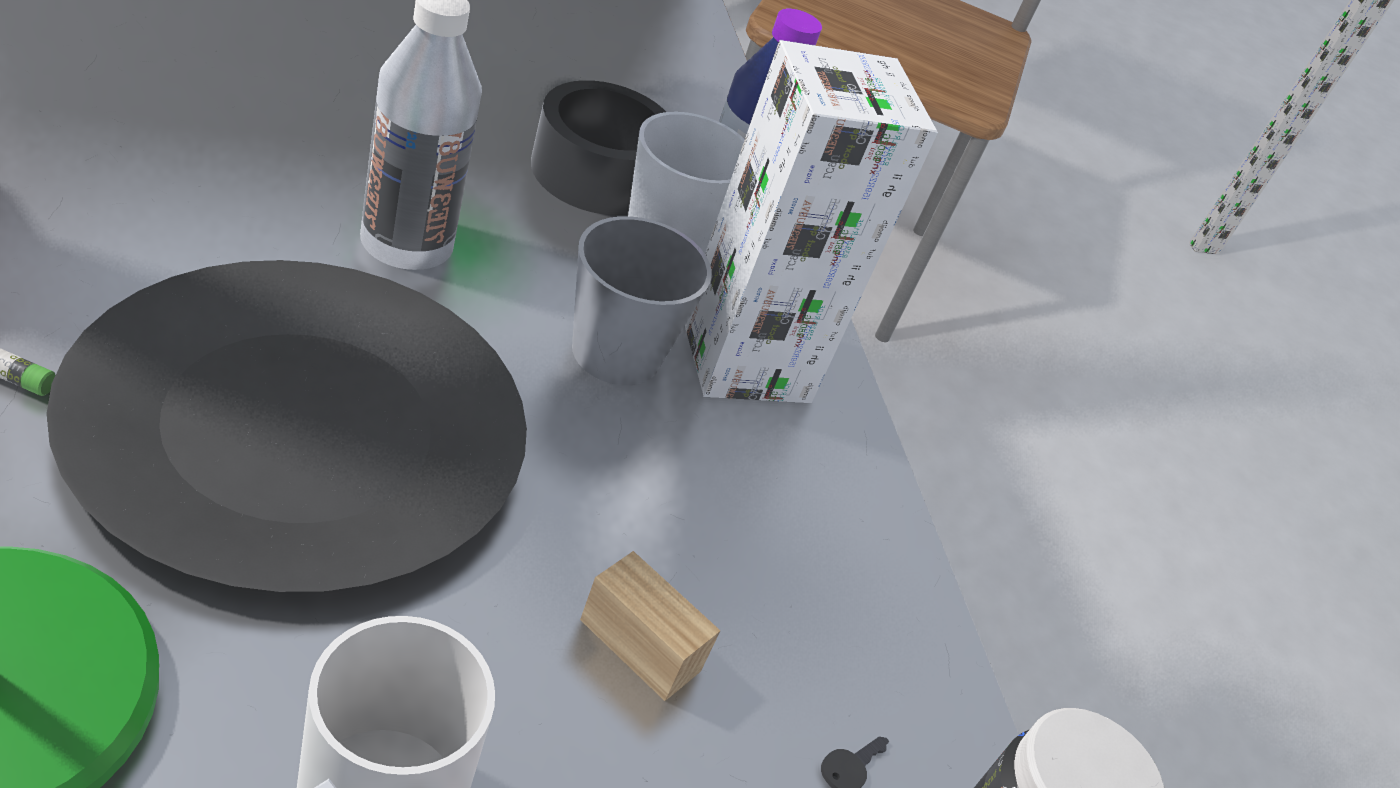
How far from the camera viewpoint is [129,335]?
0.695 m

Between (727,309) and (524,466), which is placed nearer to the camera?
(524,466)

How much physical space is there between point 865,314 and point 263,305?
1686 millimetres

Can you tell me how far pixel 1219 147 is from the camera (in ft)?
10.678

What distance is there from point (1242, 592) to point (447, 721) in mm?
1812

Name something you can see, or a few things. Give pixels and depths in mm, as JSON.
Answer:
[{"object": "box", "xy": [805, 220], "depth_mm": 717}, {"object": "key", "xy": [850, 764], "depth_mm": 637}]

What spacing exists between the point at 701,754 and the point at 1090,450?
1.745 meters

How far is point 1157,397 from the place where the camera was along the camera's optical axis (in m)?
2.398

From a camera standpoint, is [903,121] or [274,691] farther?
[903,121]

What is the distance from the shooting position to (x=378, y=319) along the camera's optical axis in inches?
29.93

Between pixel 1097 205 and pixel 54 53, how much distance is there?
2.396 meters

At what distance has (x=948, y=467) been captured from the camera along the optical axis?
82.50 inches

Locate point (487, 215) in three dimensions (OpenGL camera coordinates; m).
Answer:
(-0.145, 0.122, -0.877)

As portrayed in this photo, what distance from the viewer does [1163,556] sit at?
2083 millimetres

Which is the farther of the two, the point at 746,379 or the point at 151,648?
the point at 746,379

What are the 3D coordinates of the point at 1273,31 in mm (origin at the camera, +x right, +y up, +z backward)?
(1765, 1115, -3962)

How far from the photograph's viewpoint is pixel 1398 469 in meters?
2.445

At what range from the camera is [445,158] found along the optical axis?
2.507 ft
